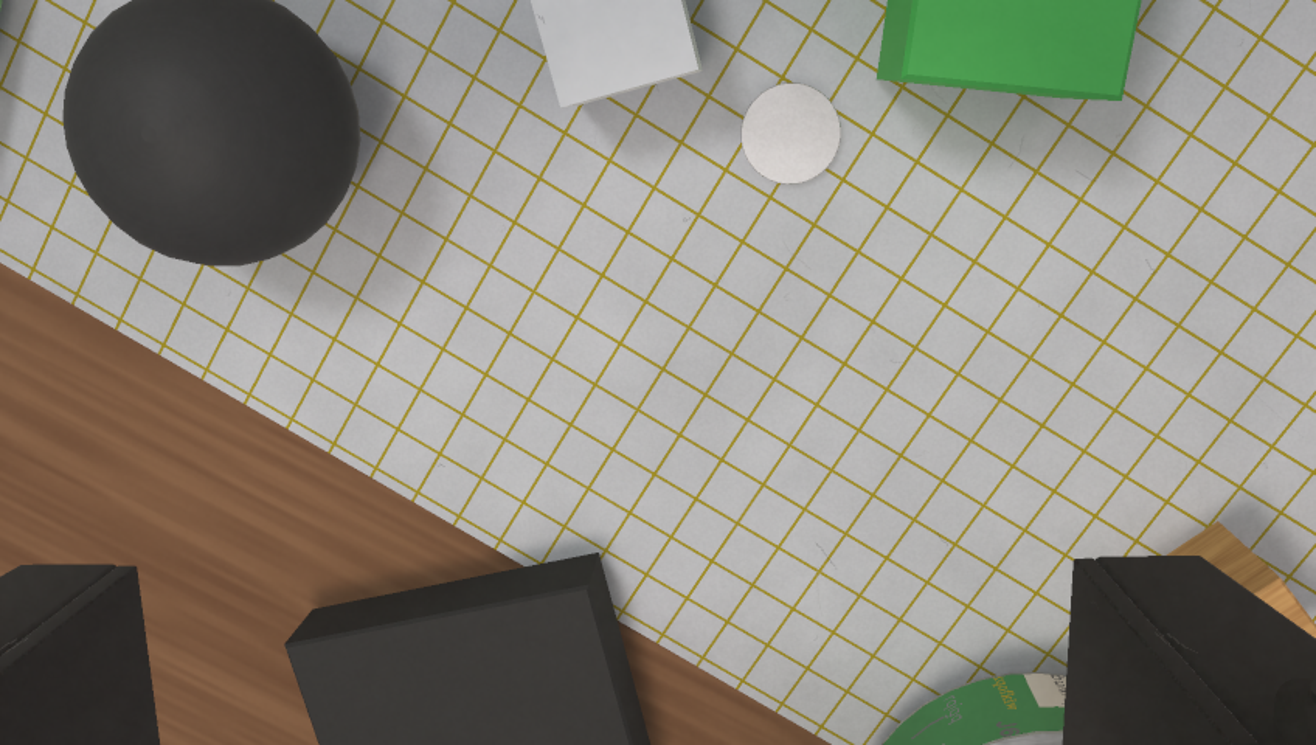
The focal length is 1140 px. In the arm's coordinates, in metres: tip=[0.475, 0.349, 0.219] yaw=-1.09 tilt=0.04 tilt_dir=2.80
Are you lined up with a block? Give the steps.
Block: pixel (615, 45)
Spot straight below the gripper: (683, 316)
Offset right in the image: about -0.011 m
Offset up in the image: about 0.061 m
Image right, in the arm's axes = (cos(yaw), sin(yaw)) = (cos(-1.09), sin(-1.09)) = (0.462, -0.887)
Image up, in the arm's axes = (-sin(yaw), cos(yaw)) = (0.887, 0.462)
Move = offset right * image right + offset up * image up = -0.011 * (0.462, -0.887) + 0.061 * (0.887, 0.462) = (0.049, 0.038) m
Target = tip + move = (0.475, 0.349) + (0.049, 0.038) = (0.524, 0.387) m
Distance to move = sqrt(0.049^2 + 0.038^2) = 0.062 m
Lined up (within 0.02 m)? 0.062 >= 0.02, so no
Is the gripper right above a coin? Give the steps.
Coin: pixel (790, 134)
Spot straight below the gripper: (683, 316)
Offset right in the image: about 0.025 m
Offset up in the image: about 0.042 m
Image right, in the arm's axes = (cos(yaw), sin(yaw)) = (cos(-1.09), sin(-1.09)) = (0.462, -0.887)
Image up, in the arm's axes = (-sin(yaw), cos(yaw)) = (0.887, 0.462)
Move = offset right * image right + offset up * image up = 0.025 * (0.462, -0.887) + 0.042 * (0.887, 0.462) = (0.049, -0.003) m
Target = tip + move = (0.475, 0.349) + (0.049, -0.003) = (0.524, 0.346) m
Distance to move = sqrt(0.049^2 + (-0.003)^2) = 0.049 m
Lined up (within 0.02 m)? 0.049 >= 0.02, so no
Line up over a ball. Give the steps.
Ball: pixel (211, 128)
Spot straight below the gripper: (683, 316)
Offset right in the image: about -0.083 m
Offset up in the image: about 0.048 m
Image right, in the arm's axes = (cos(yaw), sin(yaw)) = (cos(-1.09), sin(-1.09)) = (0.462, -0.887)
Image up, in the arm's axes = (-sin(yaw), cos(yaw)) = (0.887, 0.462)
Move = offset right * image right + offset up * image up = -0.083 * (0.462, -0.887) + 0.048 * (0.887, 0.462) = (0.004, 0.096) m
Target = tip + move = (0.475, 0.349) + (0.004, 0.096) = (0.479, 0.445) m
Distance to move = sqrt(0.004^2 + 0.096^2) = 0.096 m
Already lined up (within 0.02 m)? 0.096 >= 0.02, so no
